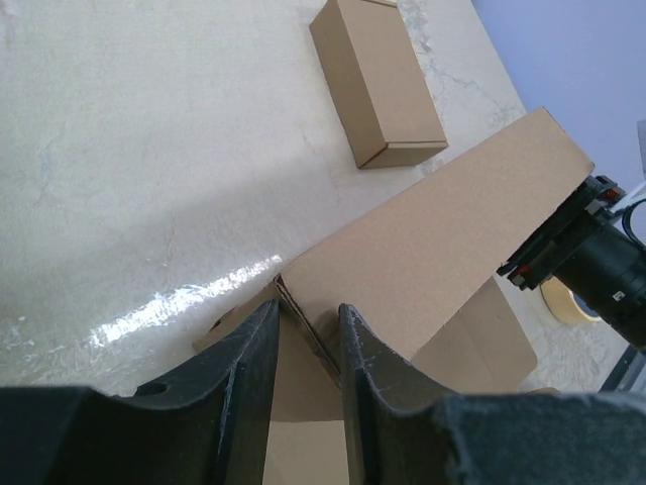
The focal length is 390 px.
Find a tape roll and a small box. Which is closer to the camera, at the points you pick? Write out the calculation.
Tape roll: at (564, 300), depth ~ 51.0 cm
Small box: at (375, 86), depth ~ 39.7 cm
Compare the depths: 39.7 < 51.0
Closer: small box
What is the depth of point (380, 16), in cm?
43.1
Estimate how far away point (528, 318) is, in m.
0.503
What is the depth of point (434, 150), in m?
0.427
